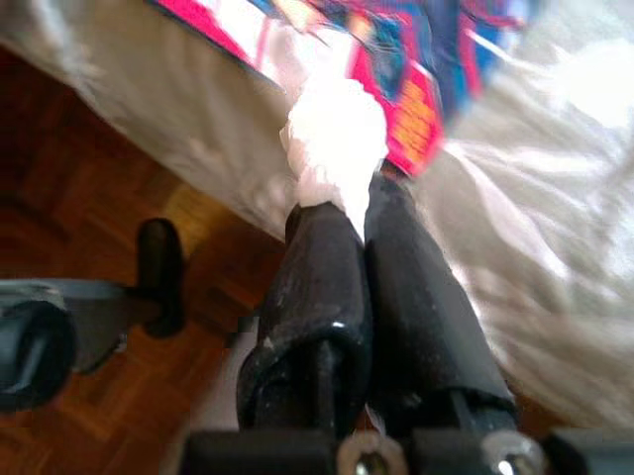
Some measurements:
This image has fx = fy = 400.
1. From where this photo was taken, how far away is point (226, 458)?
That's 4.7 cm.
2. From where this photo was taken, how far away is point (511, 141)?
That's 22.4 cm.
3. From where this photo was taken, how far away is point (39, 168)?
That's 80.7 cm.
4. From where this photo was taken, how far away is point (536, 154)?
That's 22.6 cm.
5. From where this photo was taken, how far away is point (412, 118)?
That's 21.3 cm.
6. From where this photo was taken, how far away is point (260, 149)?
That's 24.7 cm.
